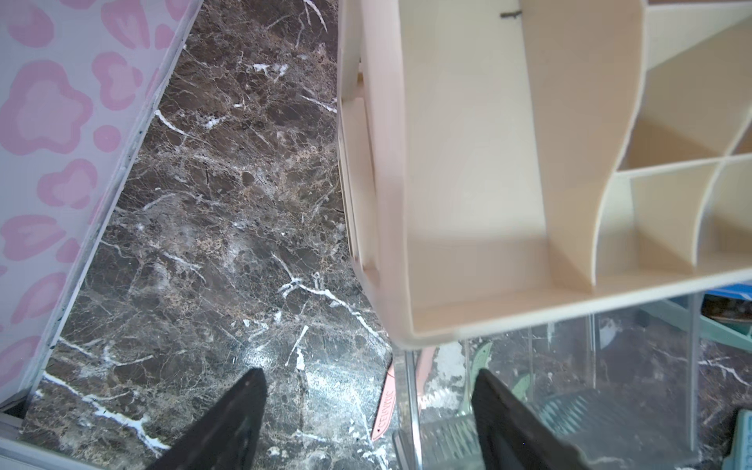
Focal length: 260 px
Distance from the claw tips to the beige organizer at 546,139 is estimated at 0.132 metres.
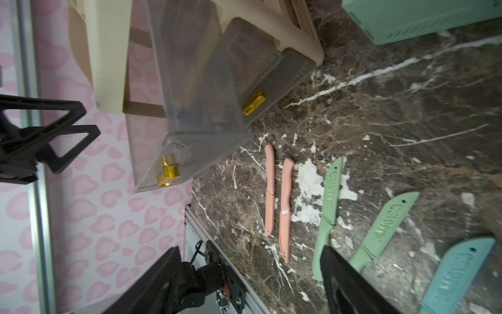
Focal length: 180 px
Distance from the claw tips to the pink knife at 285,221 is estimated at 0.229 metres.
